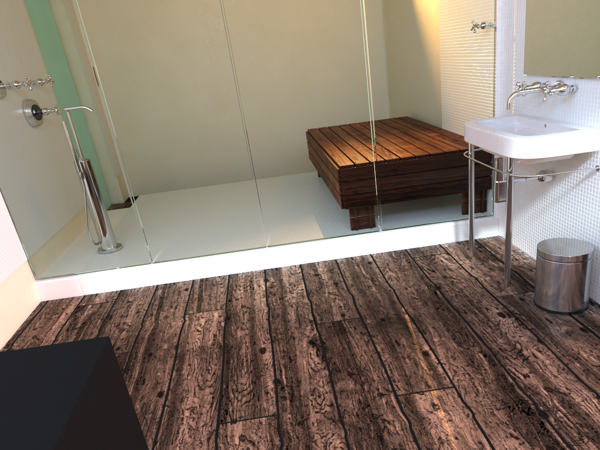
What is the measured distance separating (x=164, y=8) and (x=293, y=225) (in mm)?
1305

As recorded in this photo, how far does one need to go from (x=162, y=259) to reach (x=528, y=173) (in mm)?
2063

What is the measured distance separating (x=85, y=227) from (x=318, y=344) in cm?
154

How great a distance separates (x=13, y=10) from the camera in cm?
248

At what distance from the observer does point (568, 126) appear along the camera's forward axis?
2.19 metres

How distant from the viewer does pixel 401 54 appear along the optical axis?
2725mm

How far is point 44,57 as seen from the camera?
8.41 feet

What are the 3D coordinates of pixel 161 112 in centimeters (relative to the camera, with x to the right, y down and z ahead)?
(-72, -70, 271)

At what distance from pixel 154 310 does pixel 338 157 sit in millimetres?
1293

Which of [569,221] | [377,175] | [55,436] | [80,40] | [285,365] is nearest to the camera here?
[55,436]

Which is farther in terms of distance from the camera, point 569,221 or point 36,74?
point 36,74

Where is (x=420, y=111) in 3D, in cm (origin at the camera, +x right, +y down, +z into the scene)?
(66, -73, 284)

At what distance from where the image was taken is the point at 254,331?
2413 millimetres

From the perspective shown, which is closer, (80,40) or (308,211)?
(80,40)

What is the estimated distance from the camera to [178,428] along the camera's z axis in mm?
1848

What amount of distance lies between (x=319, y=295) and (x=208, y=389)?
2.77 ft

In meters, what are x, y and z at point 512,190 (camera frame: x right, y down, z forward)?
(0.91, -0.24, 2.23)

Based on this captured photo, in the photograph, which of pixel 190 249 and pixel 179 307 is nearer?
pixel 179 307

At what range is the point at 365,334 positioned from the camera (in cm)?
227

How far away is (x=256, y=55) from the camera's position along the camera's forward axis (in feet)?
8.73

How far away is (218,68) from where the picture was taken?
8.74 ft

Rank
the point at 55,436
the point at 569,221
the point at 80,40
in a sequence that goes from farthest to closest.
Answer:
the point at 80,40, the point at 569,221, the point at 55,436

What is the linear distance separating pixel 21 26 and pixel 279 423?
87.4 inches
